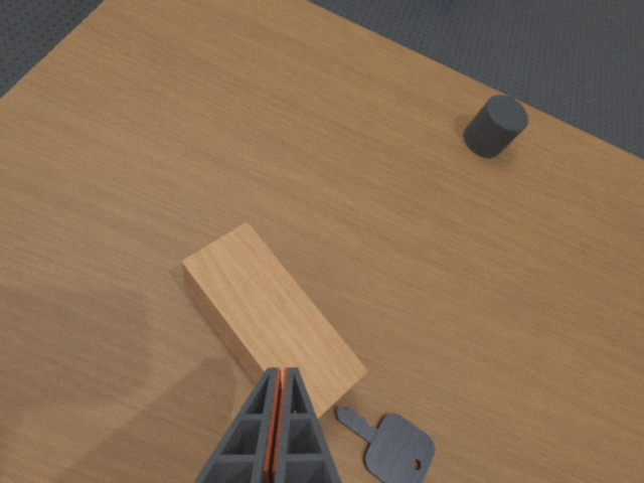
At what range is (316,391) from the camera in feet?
0.49

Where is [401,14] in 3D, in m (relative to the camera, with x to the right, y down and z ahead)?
(0.264, -0.748, 1.402)

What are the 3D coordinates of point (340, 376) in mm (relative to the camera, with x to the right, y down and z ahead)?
(7, 49, 154)

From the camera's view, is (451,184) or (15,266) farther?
(451,184)

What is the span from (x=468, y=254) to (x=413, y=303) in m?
0.05

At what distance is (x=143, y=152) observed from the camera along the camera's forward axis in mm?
207

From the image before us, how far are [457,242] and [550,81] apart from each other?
1507mm

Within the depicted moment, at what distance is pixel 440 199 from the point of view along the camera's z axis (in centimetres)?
23.9

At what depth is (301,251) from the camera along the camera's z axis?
0.20m

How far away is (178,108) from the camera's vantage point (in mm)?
223

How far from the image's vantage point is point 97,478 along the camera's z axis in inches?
5.84

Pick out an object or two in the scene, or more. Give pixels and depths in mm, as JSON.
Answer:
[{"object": "block", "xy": [269, 316], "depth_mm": 157}, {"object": "cylinder", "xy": [495, 126], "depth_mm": 240}, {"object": "key", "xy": [391, 447], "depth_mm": 173}]

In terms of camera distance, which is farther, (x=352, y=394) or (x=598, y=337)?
(x=598, y=337)

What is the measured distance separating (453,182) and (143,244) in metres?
0.17

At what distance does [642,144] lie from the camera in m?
1.42

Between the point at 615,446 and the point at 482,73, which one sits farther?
the point at 482,73

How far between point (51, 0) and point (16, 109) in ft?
3.82

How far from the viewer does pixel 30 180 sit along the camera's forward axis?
7.38 inches
